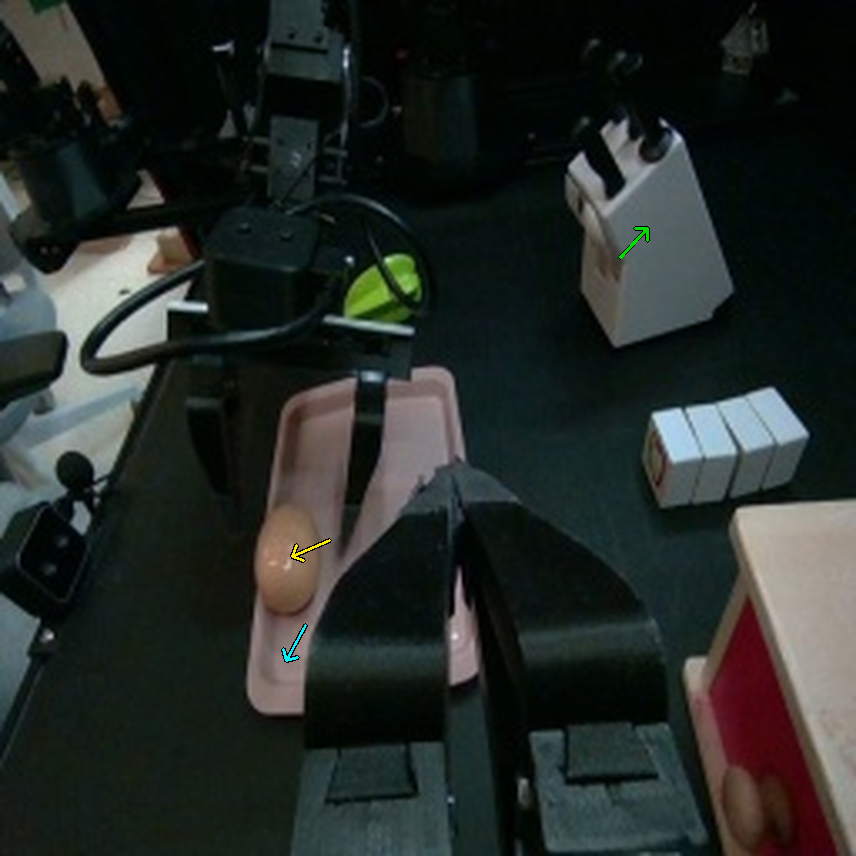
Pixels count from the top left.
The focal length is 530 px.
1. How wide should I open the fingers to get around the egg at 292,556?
approx. 38 millimeters
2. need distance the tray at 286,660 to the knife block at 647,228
approx. 337 millimeters
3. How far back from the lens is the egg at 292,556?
approx. 322 millimeters
